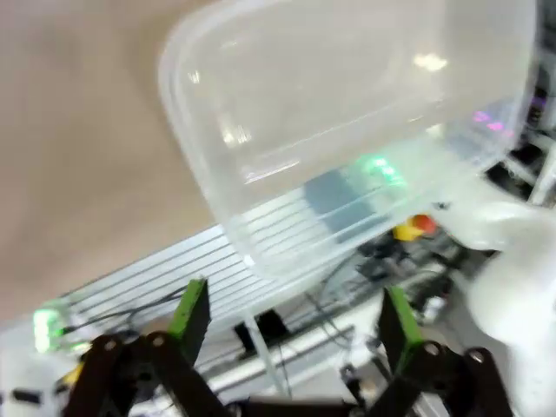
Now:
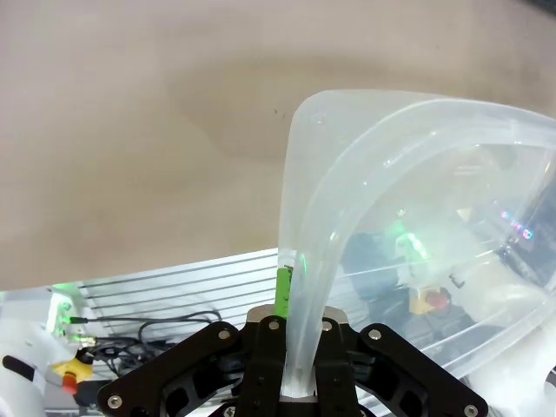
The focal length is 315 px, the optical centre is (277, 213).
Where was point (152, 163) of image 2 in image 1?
[58, 173]
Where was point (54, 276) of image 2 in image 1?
[15, 306]
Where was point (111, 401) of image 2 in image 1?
on the gripper
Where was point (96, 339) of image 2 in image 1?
[92, 342]
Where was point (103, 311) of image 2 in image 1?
[89, 313]
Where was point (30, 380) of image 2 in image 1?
[40, 405]
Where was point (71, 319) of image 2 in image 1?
[62, 330]
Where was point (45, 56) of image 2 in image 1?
out of view
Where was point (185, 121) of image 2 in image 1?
[73, 117]
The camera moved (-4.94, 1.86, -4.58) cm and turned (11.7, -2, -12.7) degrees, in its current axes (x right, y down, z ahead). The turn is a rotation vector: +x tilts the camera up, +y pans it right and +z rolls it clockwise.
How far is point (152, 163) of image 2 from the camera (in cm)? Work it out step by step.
Same point in image 1: (58, 173)
Lens distortion: too large to triangulate
Depth by eye ≈ 26.6 cm
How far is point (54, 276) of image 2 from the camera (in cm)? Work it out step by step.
Same point in image 1: (15, 306)
Lens distortion: too large to triangulate
Depth by eye ≈ 30.1 cm
